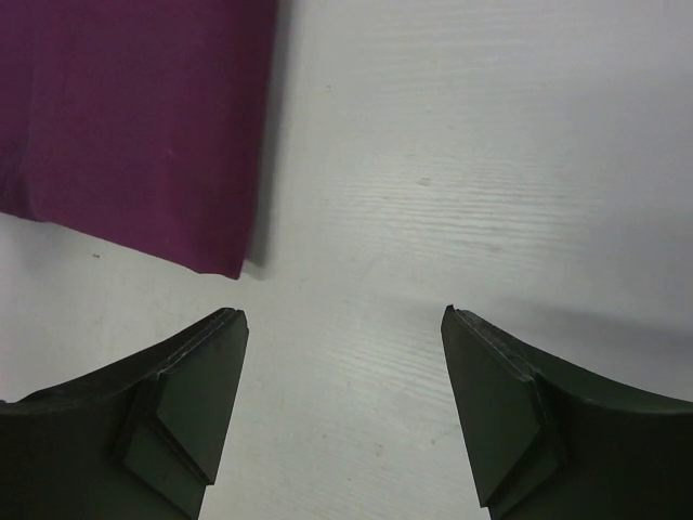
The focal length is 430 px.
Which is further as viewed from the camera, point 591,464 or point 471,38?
point 471,38

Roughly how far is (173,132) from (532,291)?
221mm

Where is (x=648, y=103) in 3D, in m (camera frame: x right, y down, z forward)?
(0.129, -0.066, 0.178)

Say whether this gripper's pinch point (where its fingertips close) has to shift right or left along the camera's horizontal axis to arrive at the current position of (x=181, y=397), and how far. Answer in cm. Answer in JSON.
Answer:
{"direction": "left", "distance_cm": 3.3}

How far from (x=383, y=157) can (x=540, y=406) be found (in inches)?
7.18

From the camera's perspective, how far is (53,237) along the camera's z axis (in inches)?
15.92

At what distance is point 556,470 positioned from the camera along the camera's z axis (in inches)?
2.78

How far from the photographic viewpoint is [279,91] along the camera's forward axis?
0.886 feet

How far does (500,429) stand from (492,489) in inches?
0.71

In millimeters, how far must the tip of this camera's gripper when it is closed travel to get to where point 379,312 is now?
97

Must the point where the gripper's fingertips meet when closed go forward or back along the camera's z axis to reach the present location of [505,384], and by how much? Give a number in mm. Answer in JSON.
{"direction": "back", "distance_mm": 56}

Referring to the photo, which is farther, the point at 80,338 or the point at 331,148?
the point at 80,338

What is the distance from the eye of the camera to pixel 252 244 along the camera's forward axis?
0.938ft

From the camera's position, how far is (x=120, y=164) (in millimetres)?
282

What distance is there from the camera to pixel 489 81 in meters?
0.209

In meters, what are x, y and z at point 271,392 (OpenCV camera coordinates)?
(-0.048, 0.089, 0.283)

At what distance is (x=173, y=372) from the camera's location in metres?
0.089

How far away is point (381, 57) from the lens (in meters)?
0.236

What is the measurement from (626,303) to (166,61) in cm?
27.9

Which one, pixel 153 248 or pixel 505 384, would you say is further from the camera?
pixel 153 248

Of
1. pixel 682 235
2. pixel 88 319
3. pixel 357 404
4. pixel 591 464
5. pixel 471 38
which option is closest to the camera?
pixel 591 464

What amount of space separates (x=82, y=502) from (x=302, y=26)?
266 millimetres

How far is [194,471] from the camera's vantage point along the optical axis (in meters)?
0.102

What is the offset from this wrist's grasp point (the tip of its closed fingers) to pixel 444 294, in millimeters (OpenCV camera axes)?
(56, 0, 75)

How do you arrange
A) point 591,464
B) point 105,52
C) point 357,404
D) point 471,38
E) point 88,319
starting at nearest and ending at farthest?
point 591,464 < point 471,38 < point 357,404 < point 105,52 < point 88,319

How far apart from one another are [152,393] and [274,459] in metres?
0.230

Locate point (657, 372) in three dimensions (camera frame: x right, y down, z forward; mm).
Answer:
(134, 49, 180)
